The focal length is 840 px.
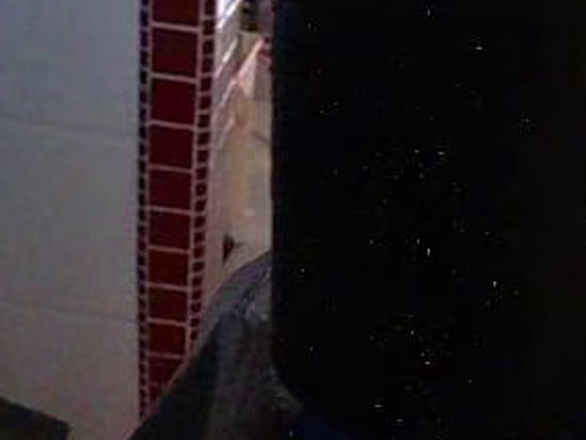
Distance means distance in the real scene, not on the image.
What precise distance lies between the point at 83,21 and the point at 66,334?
0.367 m

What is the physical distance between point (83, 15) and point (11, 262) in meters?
0.298

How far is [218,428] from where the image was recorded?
6.0 centimetres

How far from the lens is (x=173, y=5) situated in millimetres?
748

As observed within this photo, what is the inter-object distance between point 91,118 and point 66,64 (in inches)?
2.19

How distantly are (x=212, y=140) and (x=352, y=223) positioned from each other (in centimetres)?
78.1

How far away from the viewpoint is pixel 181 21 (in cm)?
75.4

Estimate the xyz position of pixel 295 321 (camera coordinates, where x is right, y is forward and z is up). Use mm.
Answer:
(0, 60, -7)

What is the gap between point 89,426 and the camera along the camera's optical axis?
3.347ft

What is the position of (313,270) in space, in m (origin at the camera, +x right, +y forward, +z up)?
(0.001, 0.058, -0.003)

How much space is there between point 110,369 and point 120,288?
117 mm

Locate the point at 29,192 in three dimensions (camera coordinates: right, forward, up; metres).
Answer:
(-0.271, 0.868, 0.029)

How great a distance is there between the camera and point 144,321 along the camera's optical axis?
0.923 meters

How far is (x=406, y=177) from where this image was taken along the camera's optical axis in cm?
5.4

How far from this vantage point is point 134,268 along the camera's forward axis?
89.4 centimetres

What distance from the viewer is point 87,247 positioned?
2.920 ft

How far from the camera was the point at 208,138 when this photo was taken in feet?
2.660
